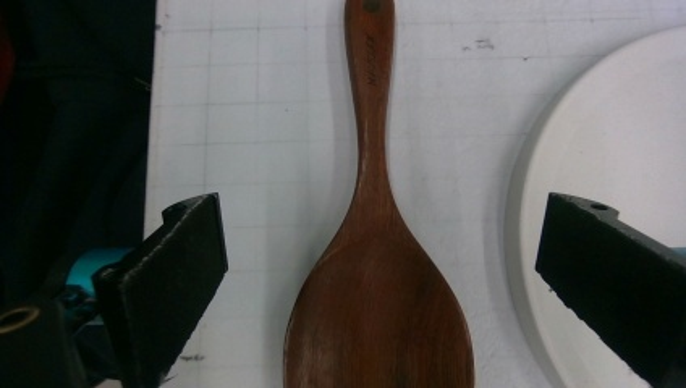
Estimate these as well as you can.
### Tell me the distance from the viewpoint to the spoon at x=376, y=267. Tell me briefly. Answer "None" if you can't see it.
The spoon at x=376, y=267 sits 13.8 centimeters from the camera.

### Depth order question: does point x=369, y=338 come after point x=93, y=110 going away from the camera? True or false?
false

